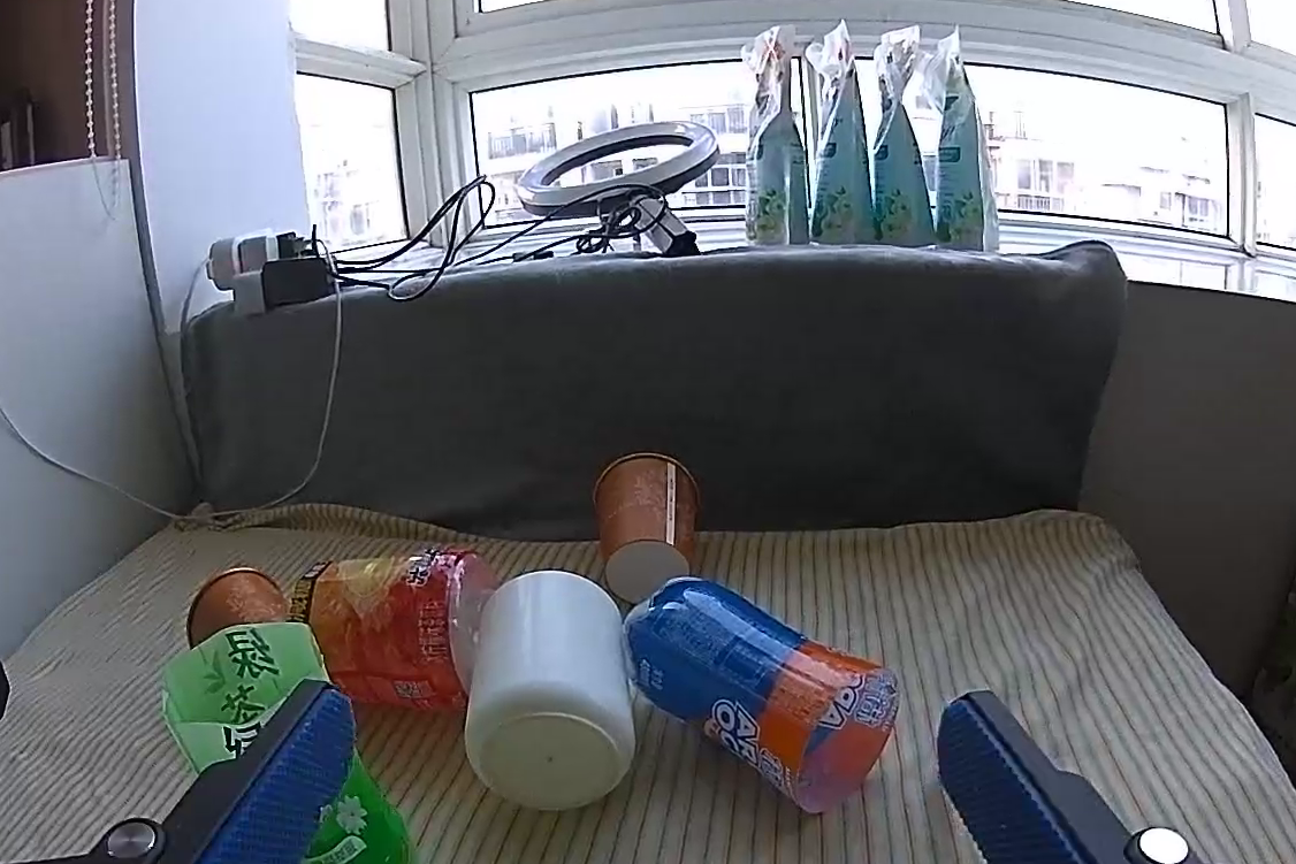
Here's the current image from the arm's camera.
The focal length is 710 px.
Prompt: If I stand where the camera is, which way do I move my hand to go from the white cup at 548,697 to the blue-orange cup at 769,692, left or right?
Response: right

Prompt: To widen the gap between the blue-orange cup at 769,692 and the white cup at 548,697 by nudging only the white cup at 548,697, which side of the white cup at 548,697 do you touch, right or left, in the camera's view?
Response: right

